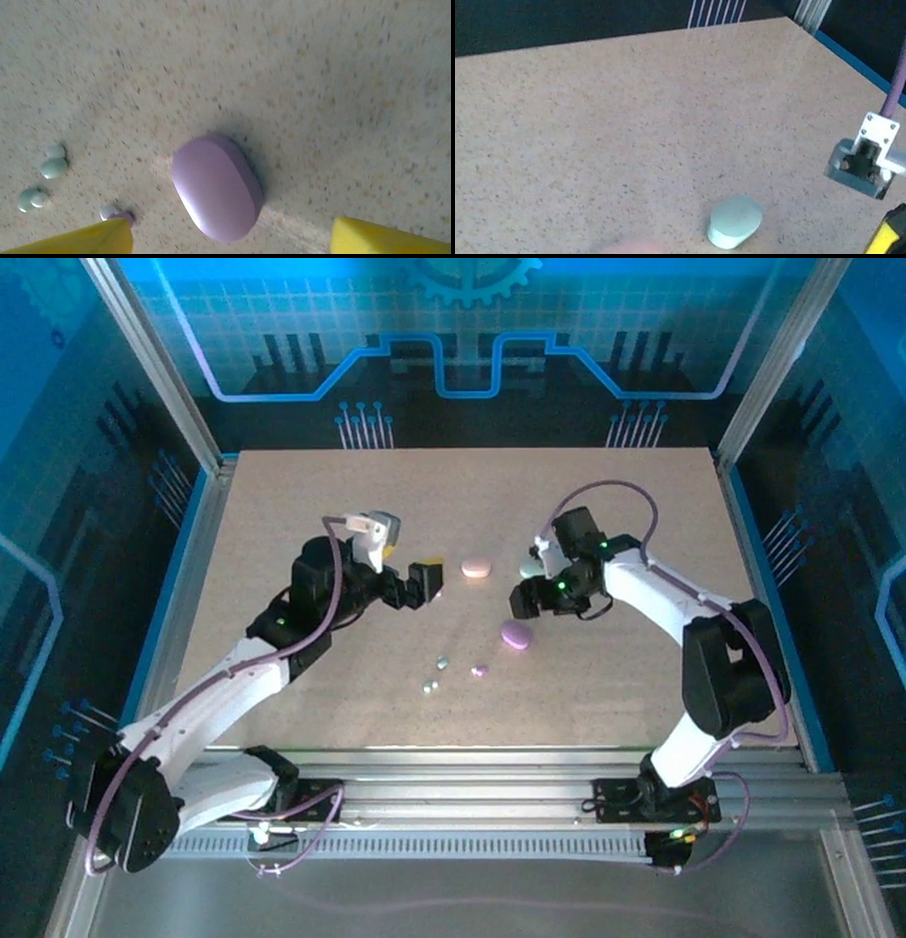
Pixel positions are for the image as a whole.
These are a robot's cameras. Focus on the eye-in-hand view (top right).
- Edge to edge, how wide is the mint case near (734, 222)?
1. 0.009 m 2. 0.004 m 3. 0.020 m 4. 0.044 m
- 4
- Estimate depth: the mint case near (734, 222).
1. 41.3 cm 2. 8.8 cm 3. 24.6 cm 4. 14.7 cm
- 1
